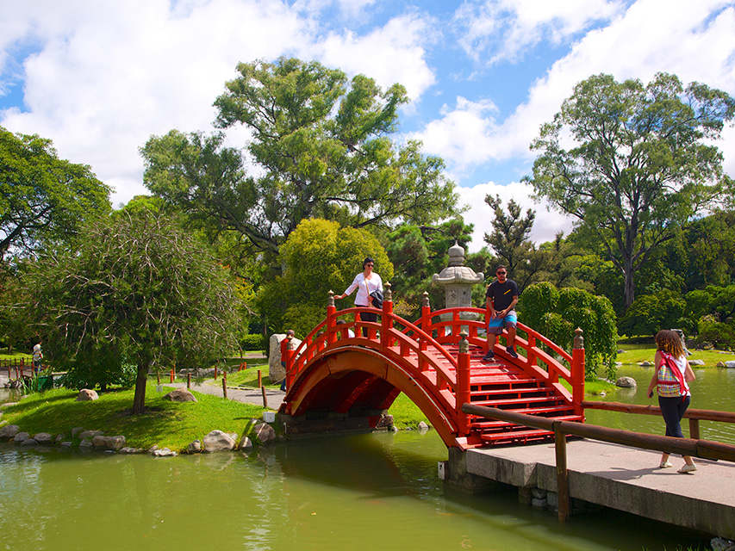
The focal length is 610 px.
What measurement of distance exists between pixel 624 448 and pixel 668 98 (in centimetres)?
3869

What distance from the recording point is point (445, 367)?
10.6 metres

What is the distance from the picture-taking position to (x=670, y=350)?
726cm

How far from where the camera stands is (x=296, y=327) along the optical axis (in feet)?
84.4

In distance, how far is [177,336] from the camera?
44.1 ft

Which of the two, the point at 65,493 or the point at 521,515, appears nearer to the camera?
the point at 521,515

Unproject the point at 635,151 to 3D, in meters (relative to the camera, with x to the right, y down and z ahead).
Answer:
(17.79, -8.28, 41.19)

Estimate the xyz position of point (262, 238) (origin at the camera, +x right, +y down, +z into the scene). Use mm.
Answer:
(-5698, -2029, 32865)

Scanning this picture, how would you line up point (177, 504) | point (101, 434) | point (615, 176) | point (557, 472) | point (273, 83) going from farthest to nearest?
point (615, 176)
point (273, 83)
point (101, 434)
point (177, 504)
point (557, 472)

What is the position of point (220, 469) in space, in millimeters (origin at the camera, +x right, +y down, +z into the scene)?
(-2771, 3648, 11386)

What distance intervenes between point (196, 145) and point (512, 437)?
89.4 feet

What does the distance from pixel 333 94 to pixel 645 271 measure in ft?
95.8

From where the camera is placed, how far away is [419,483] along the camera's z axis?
10150 millimetres

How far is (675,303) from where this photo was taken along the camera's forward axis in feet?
127

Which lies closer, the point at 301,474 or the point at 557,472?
the point at 557,472

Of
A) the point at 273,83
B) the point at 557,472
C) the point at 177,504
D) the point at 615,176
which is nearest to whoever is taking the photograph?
the point at 557,472

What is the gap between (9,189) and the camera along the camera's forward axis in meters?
22.4

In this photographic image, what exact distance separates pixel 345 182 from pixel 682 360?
25538 millimetres

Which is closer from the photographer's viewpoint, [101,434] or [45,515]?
[45,515]

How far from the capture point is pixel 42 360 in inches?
555

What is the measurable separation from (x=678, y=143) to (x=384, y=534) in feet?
134

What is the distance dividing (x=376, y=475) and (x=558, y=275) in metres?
34.1

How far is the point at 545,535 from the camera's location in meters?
7.35
